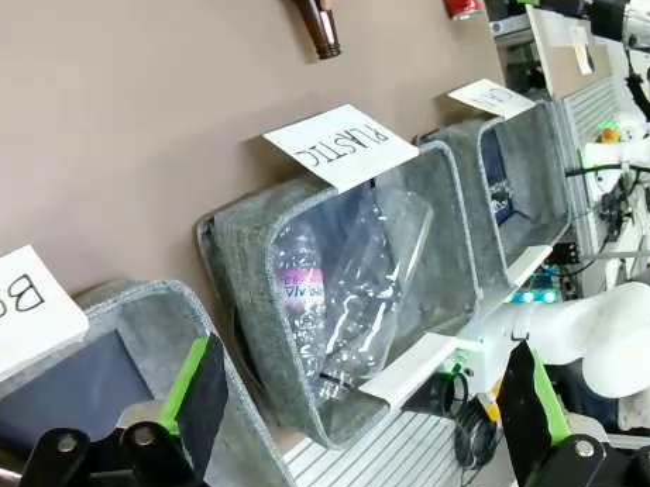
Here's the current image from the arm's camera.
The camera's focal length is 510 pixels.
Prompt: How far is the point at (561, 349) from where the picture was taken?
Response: 79.9cm

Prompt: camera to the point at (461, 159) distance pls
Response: 61.8cm

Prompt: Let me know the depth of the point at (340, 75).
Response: 57.8cm

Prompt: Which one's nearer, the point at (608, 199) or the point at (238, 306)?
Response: The point at (238, 306)

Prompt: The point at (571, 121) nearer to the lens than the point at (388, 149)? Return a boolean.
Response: False

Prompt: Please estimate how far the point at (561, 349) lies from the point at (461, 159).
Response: 41.2cm

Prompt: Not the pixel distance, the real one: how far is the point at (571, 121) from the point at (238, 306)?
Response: 167.1cm

